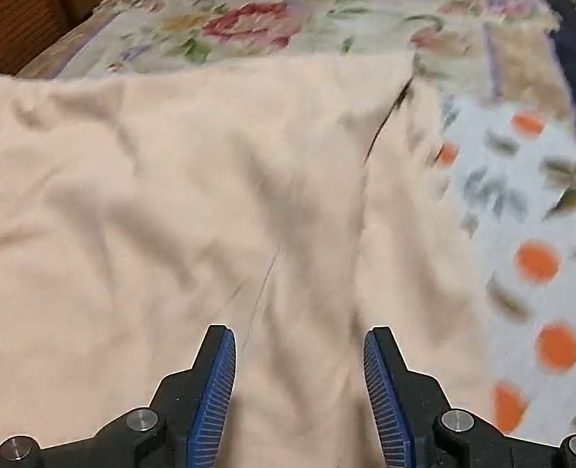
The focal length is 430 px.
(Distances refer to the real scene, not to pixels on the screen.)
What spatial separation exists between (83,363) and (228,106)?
153 millimetres

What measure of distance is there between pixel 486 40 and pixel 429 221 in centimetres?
83.7

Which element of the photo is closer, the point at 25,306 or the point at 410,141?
the point at 25,306

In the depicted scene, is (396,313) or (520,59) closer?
(396,313)

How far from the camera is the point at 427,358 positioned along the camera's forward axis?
0.141m

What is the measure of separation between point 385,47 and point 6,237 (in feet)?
2.603

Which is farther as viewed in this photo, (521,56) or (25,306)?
(521,56)

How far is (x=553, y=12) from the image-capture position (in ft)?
2.910

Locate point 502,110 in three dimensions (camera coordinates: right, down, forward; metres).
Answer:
(0.121, -0.070, 0.218)

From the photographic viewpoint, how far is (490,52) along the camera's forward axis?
2.529ft

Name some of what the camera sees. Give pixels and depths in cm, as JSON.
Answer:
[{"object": "floral quilt", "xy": [289, 26], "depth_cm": 90.1}, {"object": "orange-print sheet", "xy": [541, 257], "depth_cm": 15.8}]

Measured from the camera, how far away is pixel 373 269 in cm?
16.4

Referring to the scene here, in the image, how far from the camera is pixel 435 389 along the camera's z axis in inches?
3.45

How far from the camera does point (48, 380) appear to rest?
0.480ft

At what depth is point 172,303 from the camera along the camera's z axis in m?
0.163

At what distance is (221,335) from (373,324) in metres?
0.061

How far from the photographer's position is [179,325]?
156mm

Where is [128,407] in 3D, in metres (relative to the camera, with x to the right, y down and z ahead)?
(-0.056, 0.061, 0.138)
